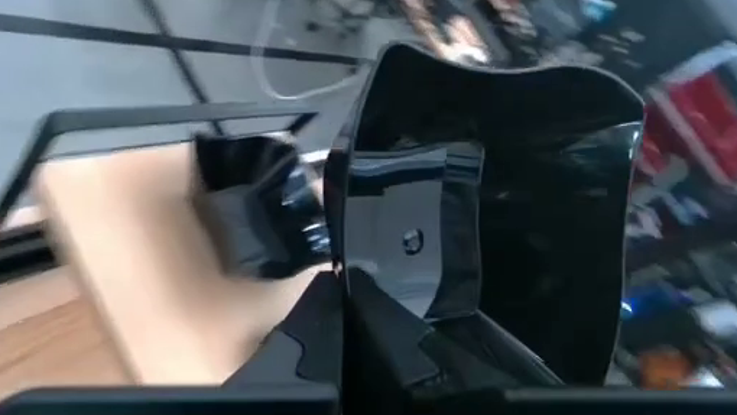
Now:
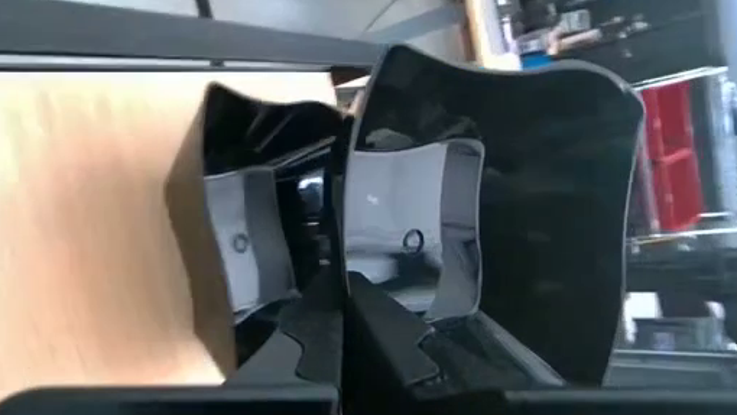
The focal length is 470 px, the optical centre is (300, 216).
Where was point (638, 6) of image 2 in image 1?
[623, 22]
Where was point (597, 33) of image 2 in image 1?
[595, 57]
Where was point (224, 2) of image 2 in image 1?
hidden
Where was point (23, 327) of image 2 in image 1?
[116, 261]
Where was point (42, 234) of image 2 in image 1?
[118, 221]
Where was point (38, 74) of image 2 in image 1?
[104, 152]
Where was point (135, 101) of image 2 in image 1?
[154, 159]
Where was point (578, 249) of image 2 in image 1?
moved
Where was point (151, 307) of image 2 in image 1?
[181, 258]
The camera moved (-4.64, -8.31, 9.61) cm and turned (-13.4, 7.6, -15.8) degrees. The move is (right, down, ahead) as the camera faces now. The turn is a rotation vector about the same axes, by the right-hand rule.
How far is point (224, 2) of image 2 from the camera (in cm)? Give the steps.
In image 1: hidden, so can't triangulate
Estimated depth ~ 170.6 cm
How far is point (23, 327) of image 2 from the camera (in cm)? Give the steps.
In image 1: (116, 261)
Lens distortion: small
Without the rotation = (116, 261) rotated by (13.4, -7.6, 15.8) degrees = (46, 85)
Parallax in y = 85 - 327 = -242 px
Pixels from centre = 85 - 216 = -131 px
Depth = (focal length * move down - pixels from centre * move ahead) / parallax = (470 * (-8.31) - (-131) * 9.61) / (-242) = (-3905.7 - (-1258.91)) / (-242) = -2646.79 / (-242) = 10.9 cm
